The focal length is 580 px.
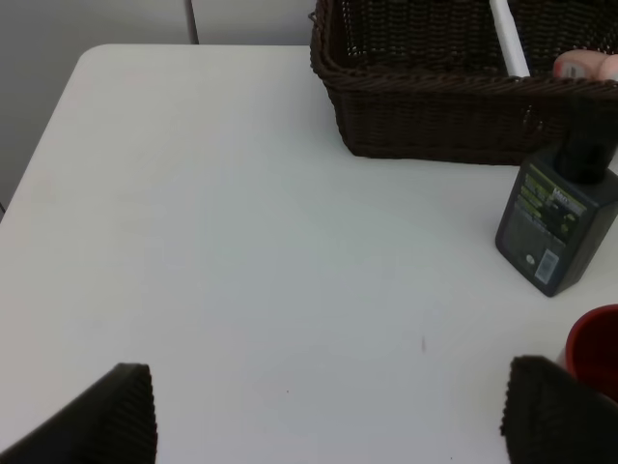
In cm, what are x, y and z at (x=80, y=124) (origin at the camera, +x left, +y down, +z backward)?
(22.2, -10.6, -56.1)

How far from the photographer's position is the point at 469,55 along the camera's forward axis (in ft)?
1.972

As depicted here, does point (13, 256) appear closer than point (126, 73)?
Yes

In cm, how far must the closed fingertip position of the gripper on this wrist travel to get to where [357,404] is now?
27.1

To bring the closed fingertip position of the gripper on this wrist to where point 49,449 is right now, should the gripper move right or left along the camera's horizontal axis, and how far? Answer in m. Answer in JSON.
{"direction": "left", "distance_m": 0.042}

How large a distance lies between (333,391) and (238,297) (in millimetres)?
102

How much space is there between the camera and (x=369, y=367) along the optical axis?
398 mm

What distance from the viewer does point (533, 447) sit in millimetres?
110

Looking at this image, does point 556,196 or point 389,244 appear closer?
point 556,196

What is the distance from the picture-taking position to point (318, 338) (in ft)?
1.352

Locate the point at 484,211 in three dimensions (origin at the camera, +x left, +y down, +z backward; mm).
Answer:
(-141, -21, -489)

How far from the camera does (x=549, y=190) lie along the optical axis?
0.383m

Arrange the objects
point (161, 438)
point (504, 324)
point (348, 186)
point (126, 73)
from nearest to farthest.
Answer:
point (161, 438)
point (504, 324)
point (348, 186)
point (126, 73)

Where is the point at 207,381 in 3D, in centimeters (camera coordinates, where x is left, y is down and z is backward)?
(7.1, 9.6, -39.1)

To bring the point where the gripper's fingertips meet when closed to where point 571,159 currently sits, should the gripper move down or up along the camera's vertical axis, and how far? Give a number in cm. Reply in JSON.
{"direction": "up", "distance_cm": 7.7}

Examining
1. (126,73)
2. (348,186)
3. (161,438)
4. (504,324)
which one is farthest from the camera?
(126,73)

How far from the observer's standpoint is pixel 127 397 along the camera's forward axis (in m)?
0.106

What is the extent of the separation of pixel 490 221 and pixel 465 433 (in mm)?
182

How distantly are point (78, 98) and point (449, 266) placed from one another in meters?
0.397

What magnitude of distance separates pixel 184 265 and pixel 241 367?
10.1 cm

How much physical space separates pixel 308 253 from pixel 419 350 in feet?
0.378

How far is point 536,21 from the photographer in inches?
22.83

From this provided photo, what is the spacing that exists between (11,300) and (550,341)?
0.388 metres

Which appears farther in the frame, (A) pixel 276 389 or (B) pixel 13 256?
(B) pixel 13 256

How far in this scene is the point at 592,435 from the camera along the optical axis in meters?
0.090

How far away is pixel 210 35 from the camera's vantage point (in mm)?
666

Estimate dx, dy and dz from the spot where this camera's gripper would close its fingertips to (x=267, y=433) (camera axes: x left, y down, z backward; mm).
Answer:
(32, 93, -245)
